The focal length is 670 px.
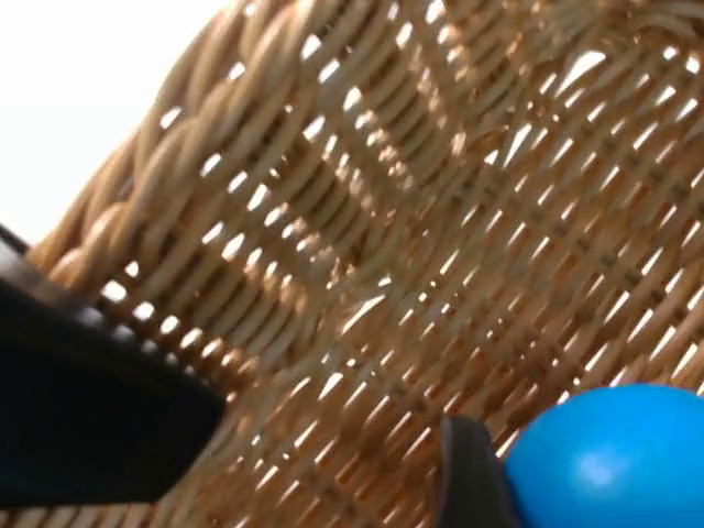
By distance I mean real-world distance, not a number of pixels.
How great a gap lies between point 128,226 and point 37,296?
0.020 meters

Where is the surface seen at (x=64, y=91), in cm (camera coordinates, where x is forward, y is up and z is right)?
(37.1, 10.5, -15.7)

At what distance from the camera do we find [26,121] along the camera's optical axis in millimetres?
369

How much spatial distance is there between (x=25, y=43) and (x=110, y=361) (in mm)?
357

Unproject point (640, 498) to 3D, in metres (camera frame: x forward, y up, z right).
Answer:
(0.095, -0.030, 0.041)

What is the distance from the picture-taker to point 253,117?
0.373 feet

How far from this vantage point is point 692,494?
0.094 metres

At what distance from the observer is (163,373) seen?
105 mm

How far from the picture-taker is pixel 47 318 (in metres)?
0.088

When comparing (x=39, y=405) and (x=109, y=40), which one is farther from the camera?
(x=109, y=40)

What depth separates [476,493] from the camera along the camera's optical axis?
9.0cm

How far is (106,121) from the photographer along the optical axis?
1.183 feet

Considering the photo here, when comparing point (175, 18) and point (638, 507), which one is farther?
point (175, 18)

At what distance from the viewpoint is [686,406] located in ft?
0.335

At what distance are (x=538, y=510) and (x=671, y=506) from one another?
0.018 m
